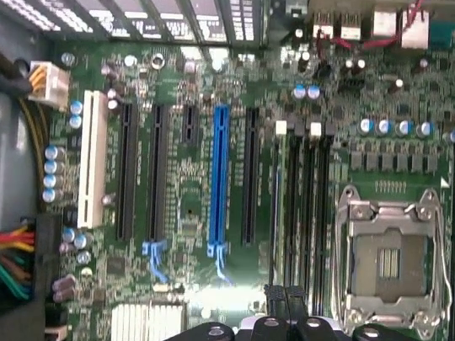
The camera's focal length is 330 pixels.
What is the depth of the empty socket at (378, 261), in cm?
22.5
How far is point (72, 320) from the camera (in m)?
0.217
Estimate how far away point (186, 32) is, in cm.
20.9
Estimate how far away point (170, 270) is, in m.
0.221
